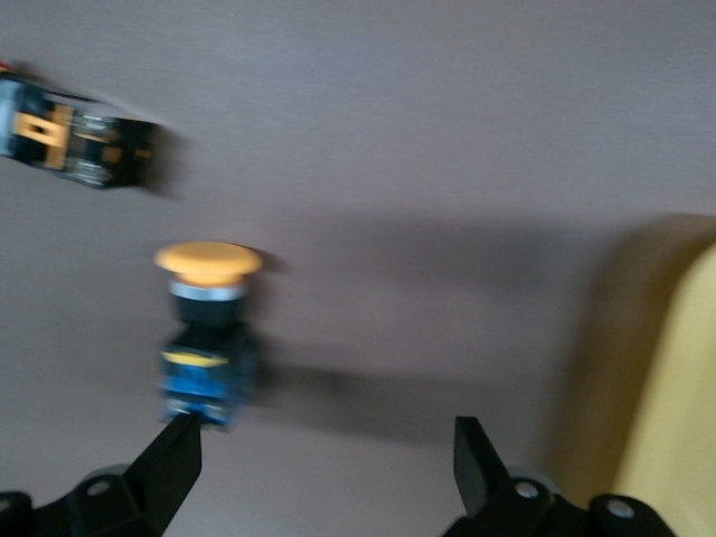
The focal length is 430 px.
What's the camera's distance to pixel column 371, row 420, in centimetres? The distance from the camera to pixel column 371, row 420 is 21.8 centimetres.
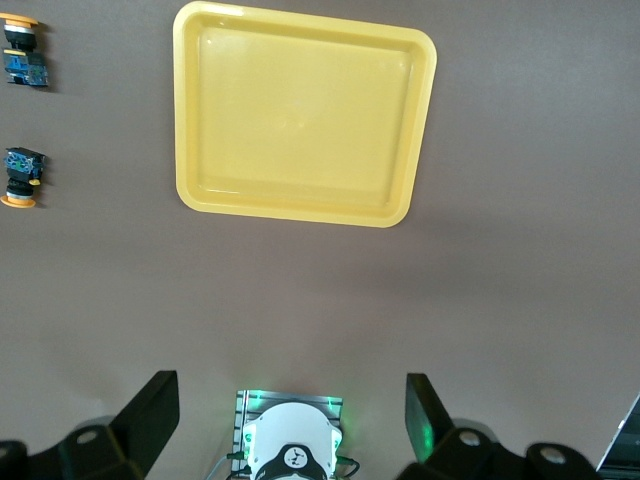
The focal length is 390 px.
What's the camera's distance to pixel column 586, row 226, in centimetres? The distance from the camera to pixel column 586, row 226 is 61.7 centimetres.
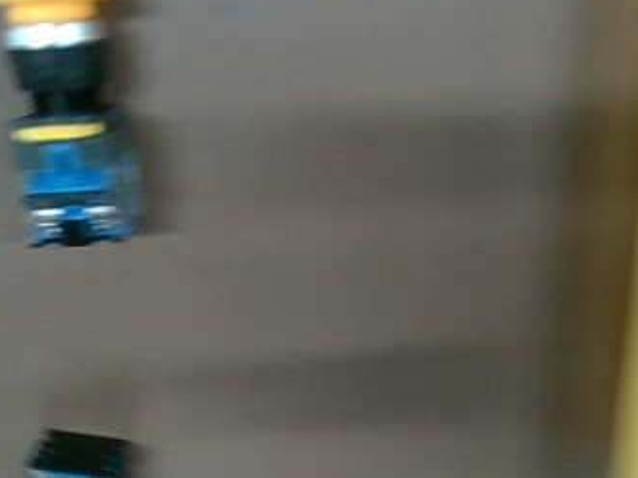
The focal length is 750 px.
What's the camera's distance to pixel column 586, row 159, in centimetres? The distance from the camera to pixel column 586, row 159 is 26.9 centimetres.
